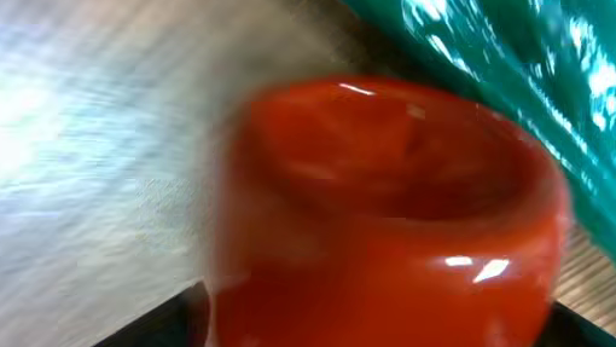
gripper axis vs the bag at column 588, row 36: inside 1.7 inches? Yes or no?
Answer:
no
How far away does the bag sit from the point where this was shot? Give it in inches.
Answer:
I'd estimate 3.3 inches.
